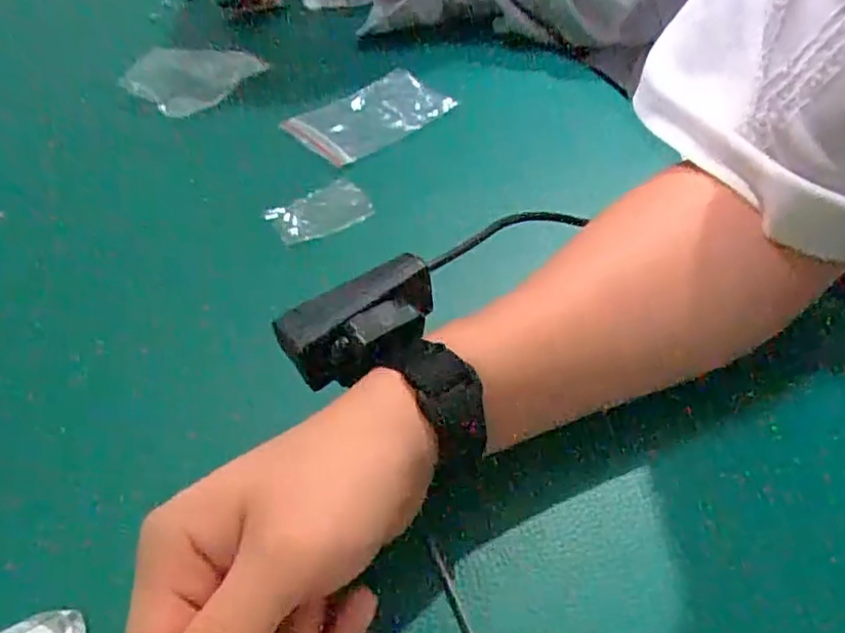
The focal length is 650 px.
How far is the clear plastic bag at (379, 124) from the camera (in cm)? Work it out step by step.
Opposite edges: (280, 126), (457, 102)
Real size ≈ 13.5 cm
Size in pixels = √((457 − 280)² + (126 − 102)²) = 179 px
Depth = focal length × real size / size in pixels = 650 × 13.5 / 179 = 49.0 cm
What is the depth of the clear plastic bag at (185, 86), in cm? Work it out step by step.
Opposite edges: (131, 65), (266, 70)
Real size ≈ 10.5 cm
Size in pixels = √((266 − 131)² + (70 − 65)²) = 135 px
Depth = focal length × real size / size in pixels = 650 × 10.5 / 135 = 50.6 cm
